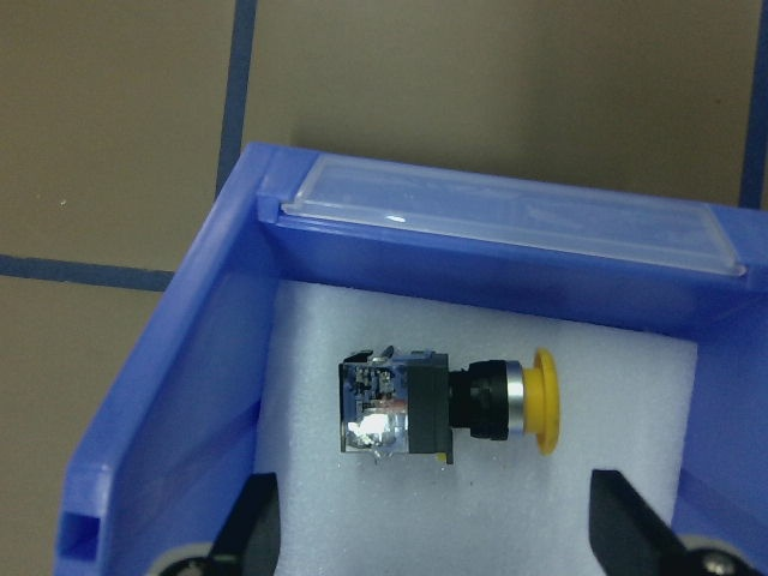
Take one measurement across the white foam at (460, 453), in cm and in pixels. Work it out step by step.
True span ≈ 17.1 cm
Edge pixels: (260, 424), (675, 485)
Span in the image = sqrt((675 - 260)^2 + (485 - 424)^2) = 419 px
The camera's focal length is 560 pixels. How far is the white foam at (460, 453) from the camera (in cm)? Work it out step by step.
Depth = focal length * true span / span in the image = 560 * 17.1 / 419 = 22.9 cm
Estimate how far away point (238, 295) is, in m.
0.189
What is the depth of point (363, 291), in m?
0.232
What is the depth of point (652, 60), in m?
0.251
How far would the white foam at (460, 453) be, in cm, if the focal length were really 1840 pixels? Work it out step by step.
Depth = focal length * true span / span in the image = 1840 * 17.1 / 419 = 75.1 cm
